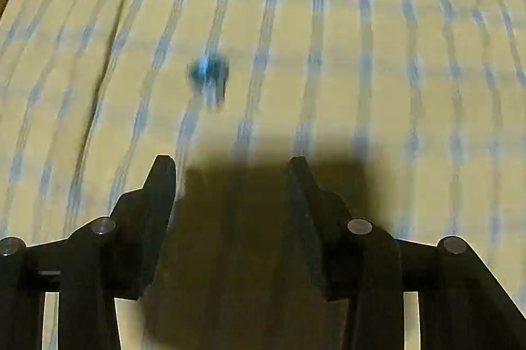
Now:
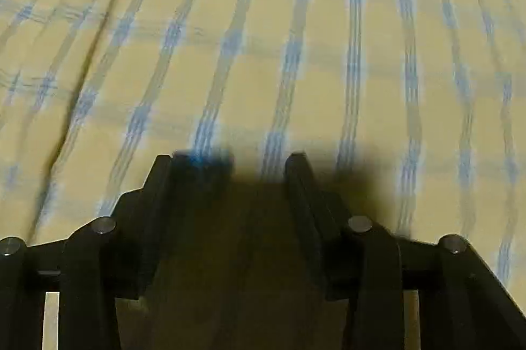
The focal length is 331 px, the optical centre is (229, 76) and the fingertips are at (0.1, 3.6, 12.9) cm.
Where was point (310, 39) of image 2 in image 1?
out of view
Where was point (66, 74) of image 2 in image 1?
[100, 28]
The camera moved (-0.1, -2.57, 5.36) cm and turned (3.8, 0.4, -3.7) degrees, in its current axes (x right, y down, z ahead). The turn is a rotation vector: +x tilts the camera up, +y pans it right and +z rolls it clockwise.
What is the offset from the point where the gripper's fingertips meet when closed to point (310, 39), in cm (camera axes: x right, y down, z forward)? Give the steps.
Match in image 1: out of view, so can't triangulate
Depth ~ 15.2 cm
Right of the camera = (x - centre x) * depth / focal length = (310 - 229) * 15.2 / 331 = 3.7 cm
Down from the camera = (y - centre y) * depth / focal length = (39 - 76) * 15.2 / 331 = -1.7 cm
From the fingertips = (right, down, depth) - fingertips = (3.7, -1.7, 15.2) - (0.1, 3.6, 12.9) = (3.6, -5.3, 2.3) cm
If I closed now, would that point be between the fingertips? no
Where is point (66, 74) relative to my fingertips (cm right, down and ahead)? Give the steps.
Match in image 1: (100, 28)
Lens distortion: too large to triangulate
Depth ~ 15.2 cm
Right of the camera ~ -8.2 cm
Down from the camera ~ -0.1 cm
From the fingertips = (right, down, depth) - fingertips = (-8.2, -0.1, 15.2) - (0.1, 3.6, 12.9) = (-8.3, -3.7, 2.3) cm
If I closed now, would that point be between the fingertips? no
